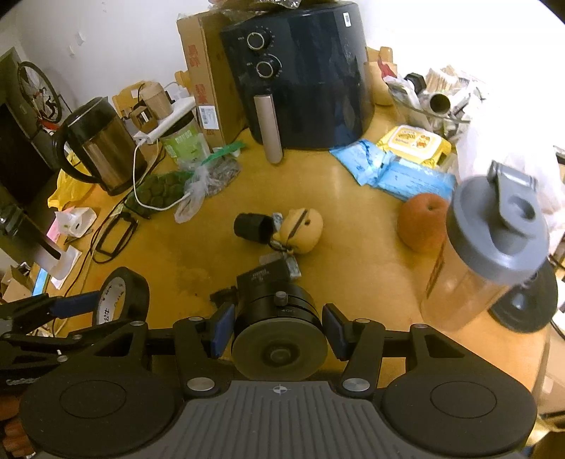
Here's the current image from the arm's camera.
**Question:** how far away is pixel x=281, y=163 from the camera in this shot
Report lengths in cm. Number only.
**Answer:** 50

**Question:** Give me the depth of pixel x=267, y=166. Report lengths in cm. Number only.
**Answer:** 51

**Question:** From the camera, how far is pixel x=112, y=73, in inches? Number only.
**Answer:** 41

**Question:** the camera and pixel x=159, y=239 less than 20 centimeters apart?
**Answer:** No.

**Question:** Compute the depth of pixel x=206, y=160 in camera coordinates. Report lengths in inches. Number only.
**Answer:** 20

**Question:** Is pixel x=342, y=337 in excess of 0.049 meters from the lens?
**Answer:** Yes.

